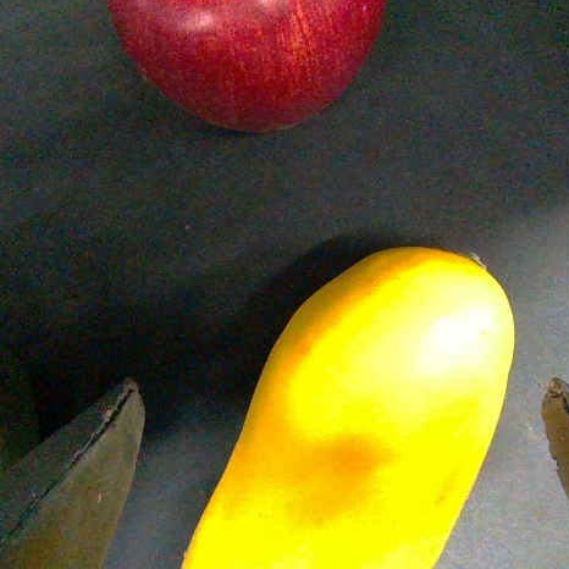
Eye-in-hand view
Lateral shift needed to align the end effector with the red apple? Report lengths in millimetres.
20 left
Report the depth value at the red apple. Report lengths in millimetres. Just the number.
123
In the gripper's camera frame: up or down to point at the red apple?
up
